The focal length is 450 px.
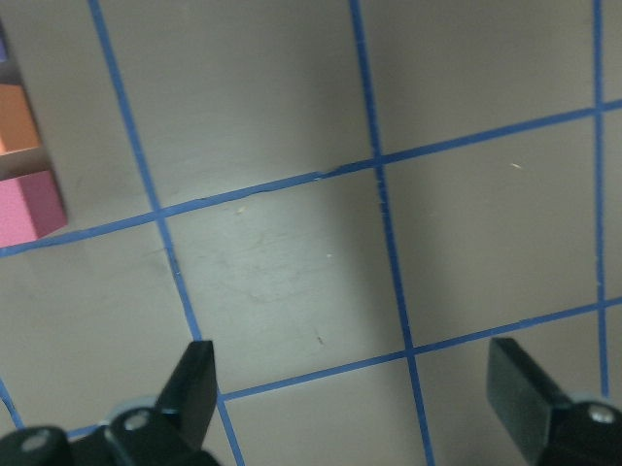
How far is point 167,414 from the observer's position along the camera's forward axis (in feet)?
0.336

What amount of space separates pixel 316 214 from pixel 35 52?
1.018 feet

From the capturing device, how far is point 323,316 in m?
0.516

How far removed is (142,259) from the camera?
1.582 ft

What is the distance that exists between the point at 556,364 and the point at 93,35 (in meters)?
0.629

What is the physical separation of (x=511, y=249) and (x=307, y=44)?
1.038ft

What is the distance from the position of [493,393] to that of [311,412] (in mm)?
449

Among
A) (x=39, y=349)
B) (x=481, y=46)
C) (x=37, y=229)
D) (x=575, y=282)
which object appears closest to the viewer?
(x=37, y=229)

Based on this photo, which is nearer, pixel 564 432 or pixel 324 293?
pixel 564 432

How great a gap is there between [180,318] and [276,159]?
20.7 centimetres

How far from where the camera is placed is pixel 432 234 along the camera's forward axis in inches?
19.77

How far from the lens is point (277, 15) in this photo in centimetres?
43.3

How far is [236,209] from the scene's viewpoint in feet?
1.566

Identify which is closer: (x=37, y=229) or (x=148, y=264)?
(x=37, y=229)

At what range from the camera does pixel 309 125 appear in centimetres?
46.2

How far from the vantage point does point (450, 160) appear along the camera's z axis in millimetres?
483

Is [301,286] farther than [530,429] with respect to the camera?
Yes

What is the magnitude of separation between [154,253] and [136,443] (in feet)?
1.367

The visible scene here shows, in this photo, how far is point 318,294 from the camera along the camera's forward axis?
1.670 feet

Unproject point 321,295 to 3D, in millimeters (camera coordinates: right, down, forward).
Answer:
(9, 69, 510)

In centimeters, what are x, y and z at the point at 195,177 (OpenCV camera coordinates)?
(-12.1, -6.0, 46.5)

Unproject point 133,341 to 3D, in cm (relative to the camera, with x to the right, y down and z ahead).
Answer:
(-20.1, 11.9, 50.5)

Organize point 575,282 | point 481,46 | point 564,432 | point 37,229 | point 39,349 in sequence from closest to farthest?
point 564,432 → point 37,229 → point 481,46 → point 39,349 → point 575,282
